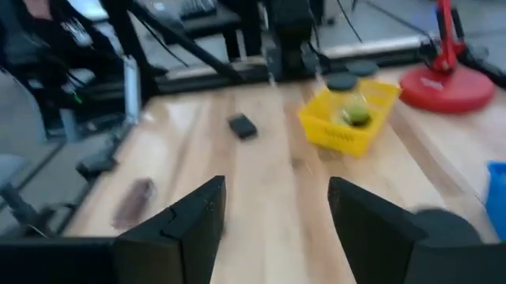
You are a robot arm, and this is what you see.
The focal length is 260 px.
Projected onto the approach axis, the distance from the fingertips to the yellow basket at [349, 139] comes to 0.253 meters.
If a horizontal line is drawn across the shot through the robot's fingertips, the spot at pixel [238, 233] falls below it.
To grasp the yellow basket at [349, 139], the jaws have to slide right.
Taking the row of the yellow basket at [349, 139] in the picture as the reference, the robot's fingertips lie below it.
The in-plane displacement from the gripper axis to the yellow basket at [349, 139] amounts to 0.126 meters right and 0.067 meters down.
